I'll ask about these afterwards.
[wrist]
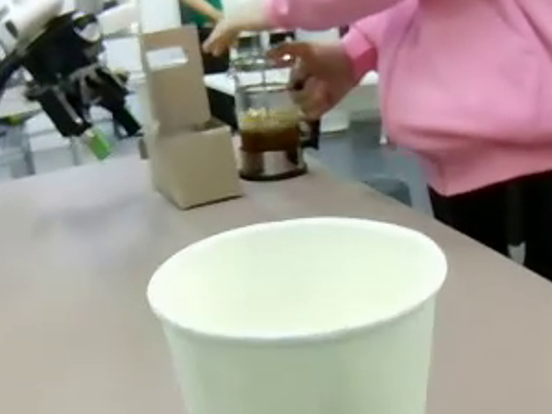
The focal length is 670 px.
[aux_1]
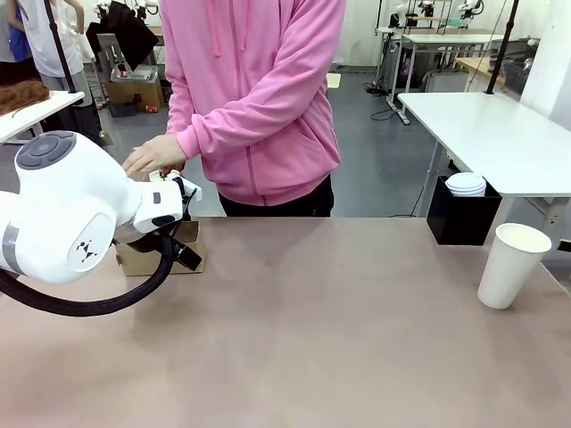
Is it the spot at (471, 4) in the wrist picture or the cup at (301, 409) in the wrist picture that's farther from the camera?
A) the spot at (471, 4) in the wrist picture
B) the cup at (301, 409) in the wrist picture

A) the spot at (471, 4) in the wrist picture

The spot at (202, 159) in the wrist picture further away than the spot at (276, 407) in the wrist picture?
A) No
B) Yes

B) Yes

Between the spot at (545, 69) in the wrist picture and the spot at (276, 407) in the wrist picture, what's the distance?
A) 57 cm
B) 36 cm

A) 57 cm

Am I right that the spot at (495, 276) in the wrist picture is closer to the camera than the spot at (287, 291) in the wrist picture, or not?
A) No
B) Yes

A) No

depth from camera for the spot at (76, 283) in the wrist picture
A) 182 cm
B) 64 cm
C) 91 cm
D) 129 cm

B) 64 cm

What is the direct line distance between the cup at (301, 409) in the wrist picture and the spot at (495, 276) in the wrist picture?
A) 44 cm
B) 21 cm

A) 44 cm

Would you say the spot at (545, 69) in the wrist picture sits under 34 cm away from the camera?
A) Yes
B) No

B) No

